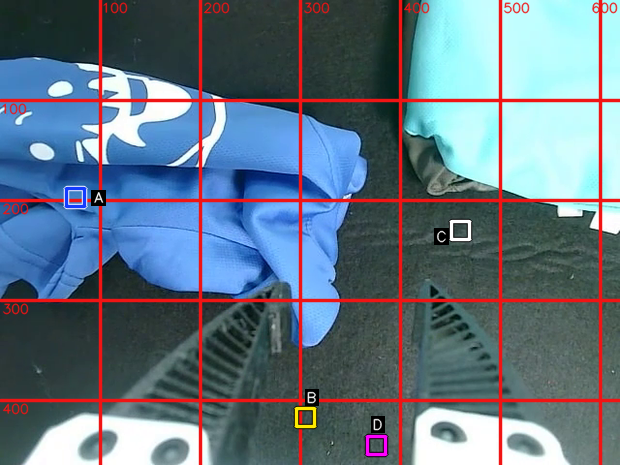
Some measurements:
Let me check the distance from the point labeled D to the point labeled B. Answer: roughly 4.6 cm
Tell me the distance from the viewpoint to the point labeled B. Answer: Estimated at 26.4 cm.
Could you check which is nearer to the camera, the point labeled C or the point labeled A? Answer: It looks like the point labeled A is nearer.
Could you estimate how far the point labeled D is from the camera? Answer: 26.6 cm, roughly.
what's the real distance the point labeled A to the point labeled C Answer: My estimate is 21.5 cm.
